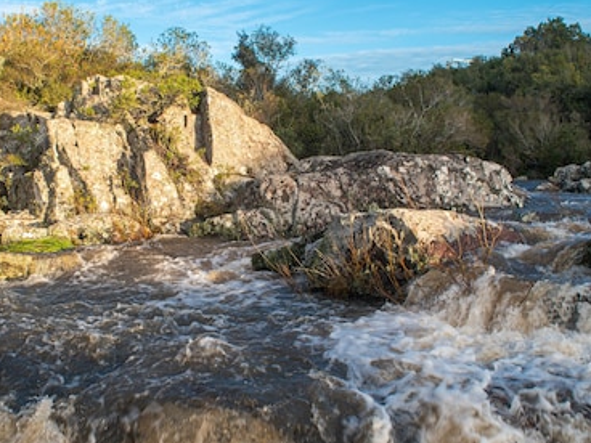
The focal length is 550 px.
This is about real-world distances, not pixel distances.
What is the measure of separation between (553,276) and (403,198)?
7.47 metres

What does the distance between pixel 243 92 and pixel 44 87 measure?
34.4ft

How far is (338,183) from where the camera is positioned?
15062mm

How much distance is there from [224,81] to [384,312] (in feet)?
80.7

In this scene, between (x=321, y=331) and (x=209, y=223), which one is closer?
(x=321, y=331)

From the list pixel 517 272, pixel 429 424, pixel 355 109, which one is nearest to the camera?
pixel 429 424

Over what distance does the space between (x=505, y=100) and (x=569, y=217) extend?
114 ft

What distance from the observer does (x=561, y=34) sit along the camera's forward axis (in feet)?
232

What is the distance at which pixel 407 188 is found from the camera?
609 inches

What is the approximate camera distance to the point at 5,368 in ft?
17.8

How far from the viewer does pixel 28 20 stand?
26.0m

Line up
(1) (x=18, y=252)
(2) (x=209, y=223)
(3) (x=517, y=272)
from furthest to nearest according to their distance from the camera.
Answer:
(2) (x=209, y=223) → (1) (x=18, y=252) → (3) (x=517, y=272)

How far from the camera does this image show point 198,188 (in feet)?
51.6

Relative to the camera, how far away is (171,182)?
1533cm

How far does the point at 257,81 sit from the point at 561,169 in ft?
55.9

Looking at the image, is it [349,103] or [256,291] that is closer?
[256,291]

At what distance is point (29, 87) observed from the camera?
76.6ft

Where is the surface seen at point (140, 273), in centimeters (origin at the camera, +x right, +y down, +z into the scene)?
(-282, 94, 970)

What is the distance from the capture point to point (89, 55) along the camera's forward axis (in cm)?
2630

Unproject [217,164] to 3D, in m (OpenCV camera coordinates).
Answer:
(-2.37, -1.72, 16.37)

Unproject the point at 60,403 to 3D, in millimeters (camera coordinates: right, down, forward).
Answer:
(-2104, 1631, 4698)

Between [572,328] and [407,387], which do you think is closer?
[407,387]

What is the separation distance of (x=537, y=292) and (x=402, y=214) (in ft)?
7.95
